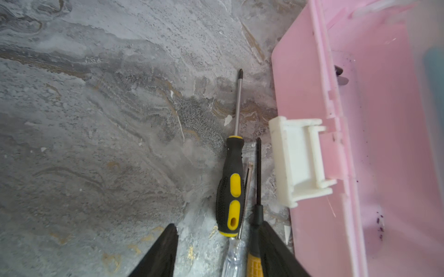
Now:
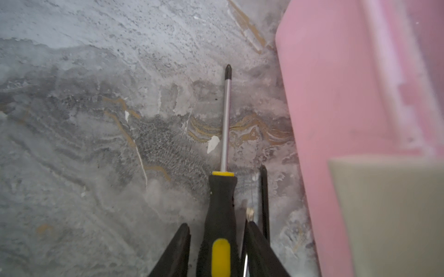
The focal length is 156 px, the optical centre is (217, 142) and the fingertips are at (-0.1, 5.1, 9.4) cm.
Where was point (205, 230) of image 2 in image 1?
[223, 172]
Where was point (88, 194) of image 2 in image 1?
[144, 144]
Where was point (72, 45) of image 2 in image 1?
[133, 38]
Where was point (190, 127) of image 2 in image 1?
[214, 107]
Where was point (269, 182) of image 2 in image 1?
[261, 148]
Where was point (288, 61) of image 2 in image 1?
[279, 73]
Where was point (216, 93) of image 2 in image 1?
[231, 87]
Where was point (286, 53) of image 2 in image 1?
[278, 67]
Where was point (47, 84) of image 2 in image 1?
[115, 63]
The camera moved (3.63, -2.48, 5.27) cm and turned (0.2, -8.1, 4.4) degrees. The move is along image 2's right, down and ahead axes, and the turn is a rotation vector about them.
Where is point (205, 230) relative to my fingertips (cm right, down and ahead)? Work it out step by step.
Match in image 1: (223, 172)
Lens distortion: small
Corrected for the turn = (223, 172) rotated by (-0.2, 8.1, -4.4) degrees = (248, 172)
Disparity in y = 172 - 230 = -58 px
Pixels from centre = 172 - 142 = 30 px
Depth = (focal length * move down - pixels from centre * move ahead) / disparity = (156 * (-2.48) - 30 * 5.27) / (-58) = (-386.88 - 158.1) / (-58) = -544.98 / (-58) = 9.4 cm
Right of the camera ≈ -0.7 cm
Down from the camera ≈ 4.9 cm
From the fingertips = (right, down, depth) - fingertips = (-0.7, 4.9, 9.4) - (-0.1, 5.1, 9.4) = (-0.6, -0.2, 0.0) cm
Would the fingertips close on that exact spot? yes
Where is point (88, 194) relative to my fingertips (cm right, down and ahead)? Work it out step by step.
Match in image 1: (144, 144)
Lens distortion: small
Corrected for the turn = (144, 144) rotated by (-0.2, 8.1, -4.4) degrees = (170, 149)
Disparity in x = 170 - 88 = 82 px
Pixels from centre = 170 - 217 = -47 px
Depth = (focal length * move right - pixels from centre * move ahead) / disparity = (156 * 3.63 - (-47) * 5.27) / 82 = (566.28 - (-247.69)) / 82 = 813.97 / 82 = 9.9 cm
Right of the camera ≈ -8.2 cm
Down from the camera ≈ 3.1 cm
From the fingertips = (right, down, depth) - fingertips = (-8.2, 3.1, 9.9) - (-0.1, 5.1, 9.4) = (-8.1, -2.0, 0.5) cm
Would the fingertips close on that exact spot? no
